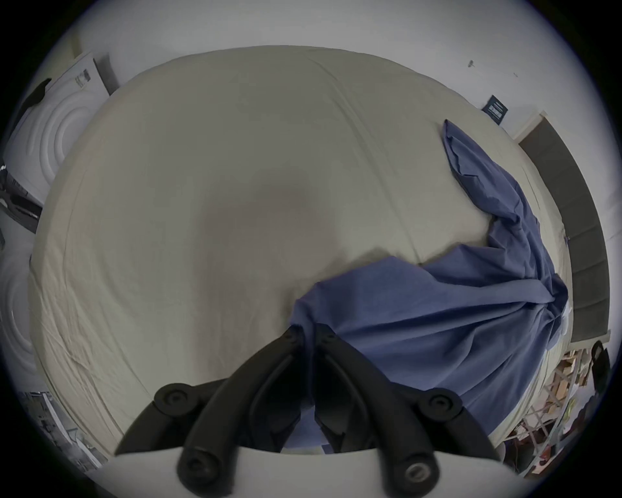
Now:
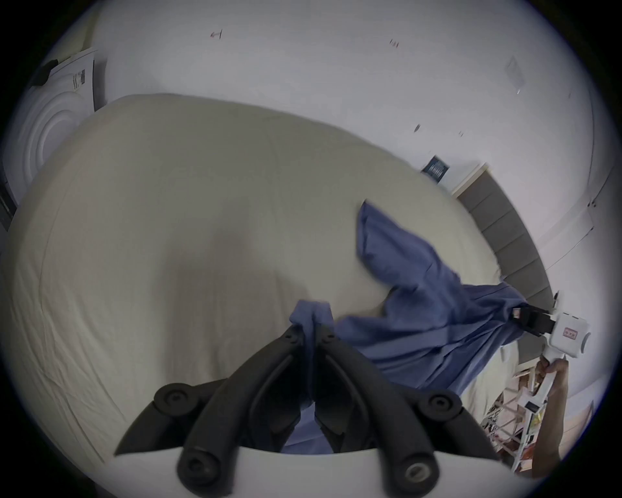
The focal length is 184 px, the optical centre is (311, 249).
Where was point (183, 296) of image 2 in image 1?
[238, 221]
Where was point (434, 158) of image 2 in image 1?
[492, 97]
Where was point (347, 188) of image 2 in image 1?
[420, 109]
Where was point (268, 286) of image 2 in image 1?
[359, 200]
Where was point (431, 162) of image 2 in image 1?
[489, 102]
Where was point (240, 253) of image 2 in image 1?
[315, 162]
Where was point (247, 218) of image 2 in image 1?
[317, 126]
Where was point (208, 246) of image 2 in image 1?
[270, 157]
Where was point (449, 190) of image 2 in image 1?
[510, 134]
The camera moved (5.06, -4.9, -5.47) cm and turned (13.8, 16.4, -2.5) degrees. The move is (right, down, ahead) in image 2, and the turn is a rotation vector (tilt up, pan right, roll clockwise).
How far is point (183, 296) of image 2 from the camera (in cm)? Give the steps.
Match in image 1: (238, 221)
Lens distortion: too large to triangulate
Estimated depth ~ 17.4 cm
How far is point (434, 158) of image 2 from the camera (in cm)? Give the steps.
Match in image 1: (492, 97)
Lens distortion: too large to triangulate
Estimated depth ~ 82.3 cm
